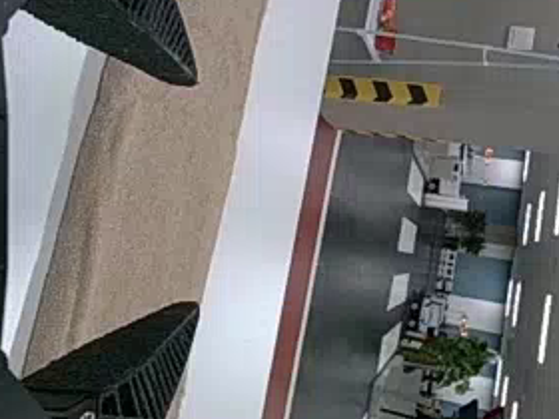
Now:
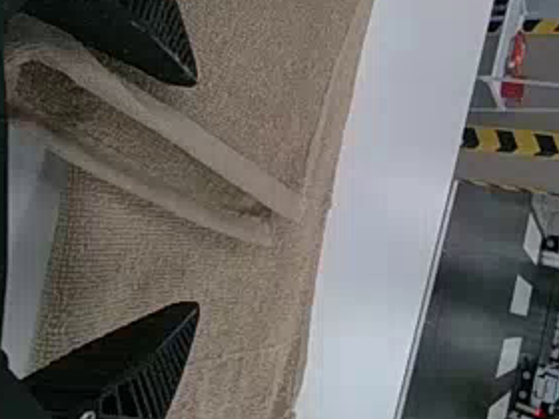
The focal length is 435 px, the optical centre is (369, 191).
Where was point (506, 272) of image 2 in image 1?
[392, 214]
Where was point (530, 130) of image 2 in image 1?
[402, 81]
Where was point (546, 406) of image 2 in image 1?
[431, 330]
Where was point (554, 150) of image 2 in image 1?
[424, 99]
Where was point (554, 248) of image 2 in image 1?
[435, 190]
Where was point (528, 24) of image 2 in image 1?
out of view
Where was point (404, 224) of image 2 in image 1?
[275, 164]
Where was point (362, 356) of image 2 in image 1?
[247, 270]
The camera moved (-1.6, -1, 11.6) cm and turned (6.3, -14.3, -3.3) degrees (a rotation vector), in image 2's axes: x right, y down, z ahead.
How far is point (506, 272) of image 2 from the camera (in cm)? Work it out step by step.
Same point in image 1: (392, 214)
Lens distortion: small
Corrected for the turn = (392, 214) rotated by (-6.3, 14.3, 3.3) degrees = (503, 269)
Shift in x = 503 − 506 = -3 px, too small to triangulate
Depth ≈ 544.8 cm
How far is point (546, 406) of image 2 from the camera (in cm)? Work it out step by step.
Same point in image 1: (431, 330)
Lens distortion: small
Corrected for the turn = (431, 330) rotated by (-6.3, 14.3, 3.3) degrees = (543, 404)
Shift in x = 543 − 546 = -3 px, too small to triangulate
Depth ≈ 804.8 cm
